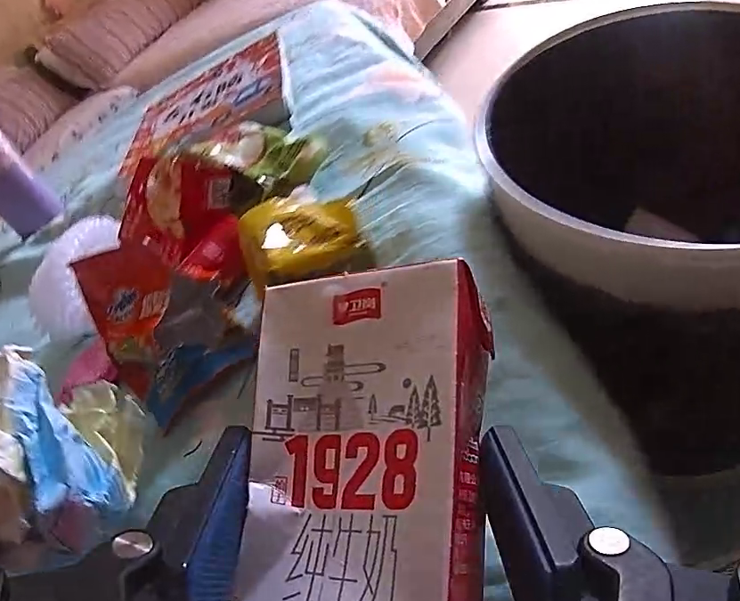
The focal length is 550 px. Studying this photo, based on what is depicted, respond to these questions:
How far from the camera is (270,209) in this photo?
22.0 cm

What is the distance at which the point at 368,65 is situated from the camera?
0.411 metres

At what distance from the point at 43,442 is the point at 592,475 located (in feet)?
0.552

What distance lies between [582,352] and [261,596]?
0.134m

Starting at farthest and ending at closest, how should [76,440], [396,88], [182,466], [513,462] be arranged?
[396,88]
[182,466]
[76,440]
[513,462]

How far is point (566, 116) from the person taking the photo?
10.91 inches

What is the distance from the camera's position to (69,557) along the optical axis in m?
0.153

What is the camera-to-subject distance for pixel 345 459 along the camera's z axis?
101 millimetres

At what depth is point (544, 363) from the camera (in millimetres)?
166

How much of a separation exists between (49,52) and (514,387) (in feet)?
7.999

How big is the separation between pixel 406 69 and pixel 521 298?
0.862ft

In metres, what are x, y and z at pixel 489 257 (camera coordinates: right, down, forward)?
(0.045, -0.016, 0.204)

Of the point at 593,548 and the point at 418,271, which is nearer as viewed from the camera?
the point at 593,548

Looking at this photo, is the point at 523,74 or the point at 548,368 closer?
the point at 548,368

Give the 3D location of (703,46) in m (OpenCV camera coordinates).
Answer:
(0.189, -0.143, 0.243)

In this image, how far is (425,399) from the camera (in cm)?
10.0

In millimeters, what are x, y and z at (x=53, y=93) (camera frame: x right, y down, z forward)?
(-1324, -866, 1904)

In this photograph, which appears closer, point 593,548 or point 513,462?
point 593,548

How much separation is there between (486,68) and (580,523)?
1.519 m

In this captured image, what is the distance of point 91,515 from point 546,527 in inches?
5.95

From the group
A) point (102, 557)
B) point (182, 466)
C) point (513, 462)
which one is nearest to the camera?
point (102, 557)

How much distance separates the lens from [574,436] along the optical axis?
146mm

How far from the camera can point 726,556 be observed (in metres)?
0.270
